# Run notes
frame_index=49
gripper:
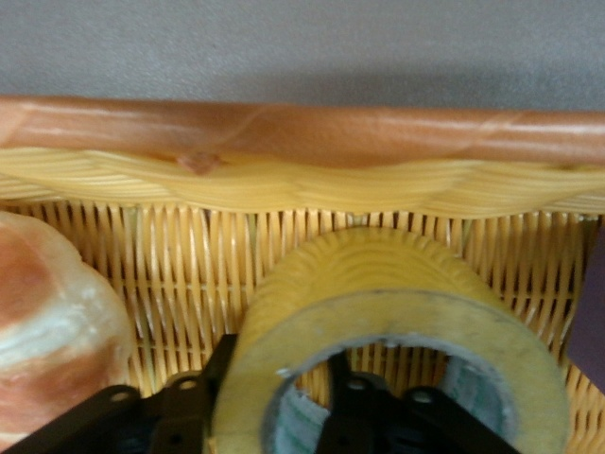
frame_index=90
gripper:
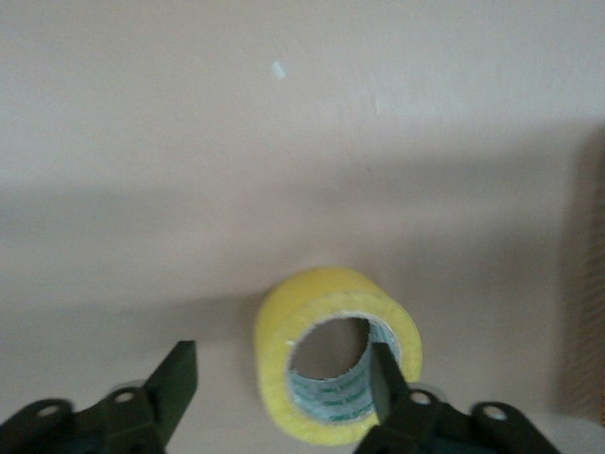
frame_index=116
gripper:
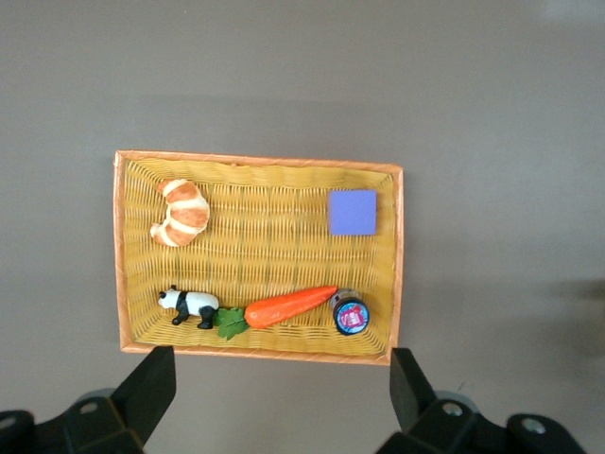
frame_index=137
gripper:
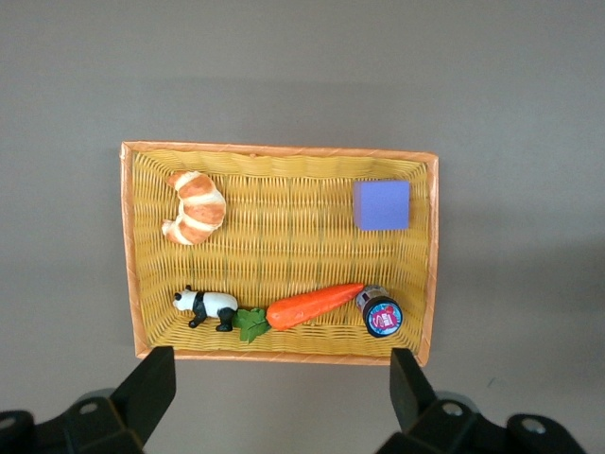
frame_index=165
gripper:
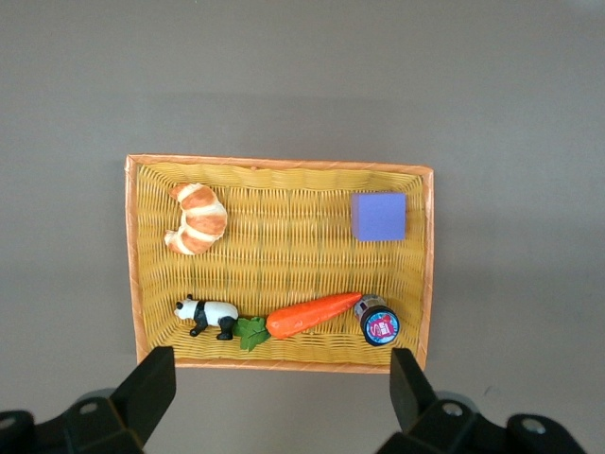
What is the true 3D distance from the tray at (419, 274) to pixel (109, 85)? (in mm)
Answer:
Looks like 503 mm.
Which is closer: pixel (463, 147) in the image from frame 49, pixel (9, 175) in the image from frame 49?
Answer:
Pixel (463, 147) in the image from frame 49 is nearer the lens.
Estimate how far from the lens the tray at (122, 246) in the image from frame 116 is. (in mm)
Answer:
Its depth is about 509 mm.
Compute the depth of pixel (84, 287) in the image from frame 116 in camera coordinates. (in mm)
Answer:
It's 575 mm away.
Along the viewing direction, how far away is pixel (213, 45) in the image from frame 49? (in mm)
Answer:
It's 127 mm away.
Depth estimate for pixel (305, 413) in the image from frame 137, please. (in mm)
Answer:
It's 574 mm away.
